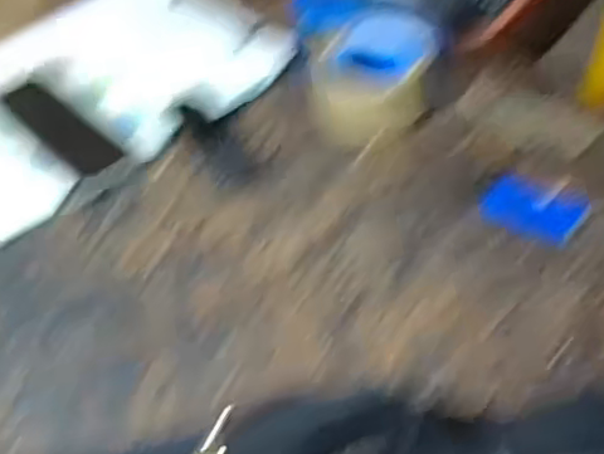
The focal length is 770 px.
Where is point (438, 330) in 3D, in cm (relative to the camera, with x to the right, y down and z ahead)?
(9.2, 7.0, 52.9)

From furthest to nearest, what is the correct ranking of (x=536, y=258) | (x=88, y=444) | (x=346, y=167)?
(x=346, y=167)
(x=536, y=258)
(x=88, y=444)

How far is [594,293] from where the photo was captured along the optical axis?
537 mm

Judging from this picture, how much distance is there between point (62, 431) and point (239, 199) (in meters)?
0.223

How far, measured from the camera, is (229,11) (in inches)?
29.80

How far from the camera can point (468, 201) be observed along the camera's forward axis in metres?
0.593

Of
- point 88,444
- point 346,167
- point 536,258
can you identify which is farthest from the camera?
point 346,167

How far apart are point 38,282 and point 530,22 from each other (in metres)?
0.550

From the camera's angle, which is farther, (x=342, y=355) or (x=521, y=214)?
(x=521, y=214)

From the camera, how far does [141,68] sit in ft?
2.340

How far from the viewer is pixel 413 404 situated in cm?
49.7

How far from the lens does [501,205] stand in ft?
1.929

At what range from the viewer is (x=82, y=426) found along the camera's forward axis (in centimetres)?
50.3

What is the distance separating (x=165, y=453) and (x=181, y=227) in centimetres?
18.3

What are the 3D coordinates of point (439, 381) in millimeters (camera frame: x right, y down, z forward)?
(89, 100, 506)

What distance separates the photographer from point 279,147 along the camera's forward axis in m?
0.652

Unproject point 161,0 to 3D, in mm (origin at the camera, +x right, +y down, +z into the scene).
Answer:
(-140, -227, 770)

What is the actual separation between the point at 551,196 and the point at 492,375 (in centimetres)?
15.6

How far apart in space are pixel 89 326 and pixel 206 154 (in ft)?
0.593

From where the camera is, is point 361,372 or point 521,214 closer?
point 361,372

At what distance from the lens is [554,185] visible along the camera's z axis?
0.594 m

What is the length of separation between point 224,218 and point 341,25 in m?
0.207

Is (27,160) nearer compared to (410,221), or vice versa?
(410,221)
